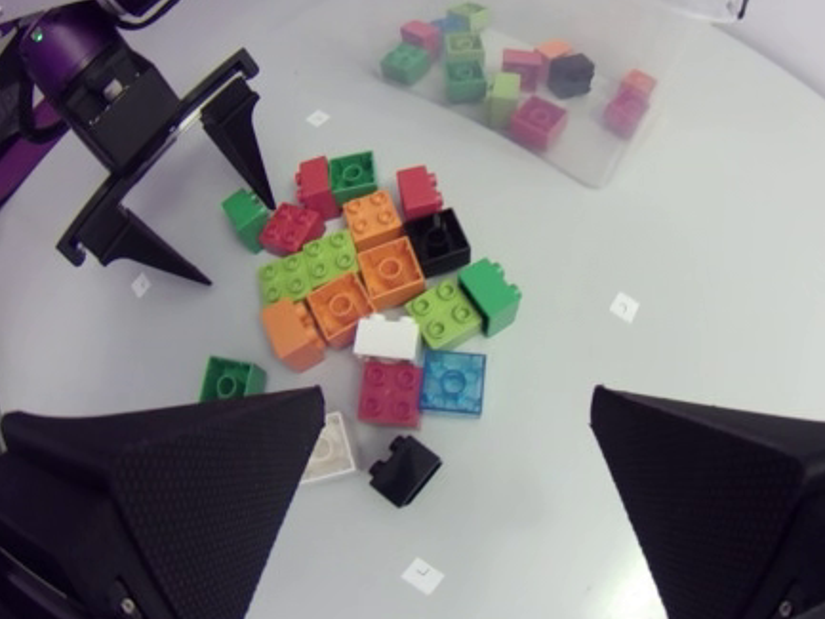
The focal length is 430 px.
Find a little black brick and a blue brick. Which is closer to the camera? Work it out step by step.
Little black brick: pixel (406, 469), depth ~ 18.8 cm
Blue brick: pixel (452, 383), depth ~ 21.8 cm
Comparison: 18.8 < 21.8
Closer to the camera: little black brick
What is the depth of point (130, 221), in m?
0.188
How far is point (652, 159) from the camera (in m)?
0.311
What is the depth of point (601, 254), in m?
0.273
